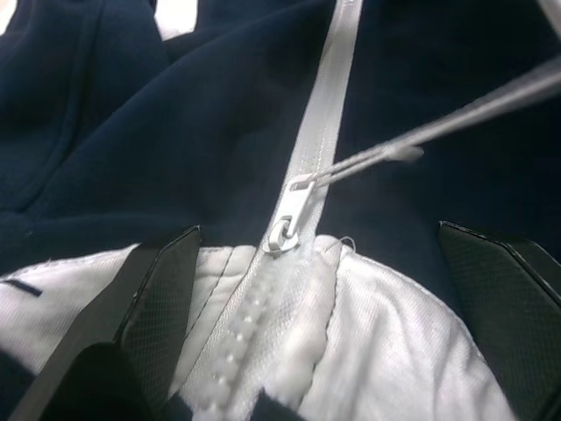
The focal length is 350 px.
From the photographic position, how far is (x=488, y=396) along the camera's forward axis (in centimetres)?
7.4

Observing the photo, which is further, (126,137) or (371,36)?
(371,36)

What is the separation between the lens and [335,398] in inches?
2.86

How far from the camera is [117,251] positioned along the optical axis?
9.1 centimetres

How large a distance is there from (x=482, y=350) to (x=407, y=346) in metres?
0.018

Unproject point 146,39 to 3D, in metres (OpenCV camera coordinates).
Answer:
(-0.052, -0.067, 0.133)

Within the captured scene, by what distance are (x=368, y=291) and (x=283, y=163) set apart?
0.050m

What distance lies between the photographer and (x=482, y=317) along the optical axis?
0.080 meters

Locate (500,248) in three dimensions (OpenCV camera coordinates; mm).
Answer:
(48, 8, 75)

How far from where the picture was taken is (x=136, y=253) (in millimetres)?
74

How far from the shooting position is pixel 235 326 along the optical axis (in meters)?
0.084

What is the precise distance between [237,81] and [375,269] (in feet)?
0.261

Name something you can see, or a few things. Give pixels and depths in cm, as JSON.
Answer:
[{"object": "white zipper", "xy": [319, 140], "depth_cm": 11.8}, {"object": "small metal slider", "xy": [287, 218], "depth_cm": 10.1}]

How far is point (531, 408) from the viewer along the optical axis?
0.217ft

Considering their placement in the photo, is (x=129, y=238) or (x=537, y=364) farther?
(x=129, y=238)

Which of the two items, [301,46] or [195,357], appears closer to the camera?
[195,357]

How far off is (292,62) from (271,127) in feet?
0.102

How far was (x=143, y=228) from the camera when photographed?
0.100m
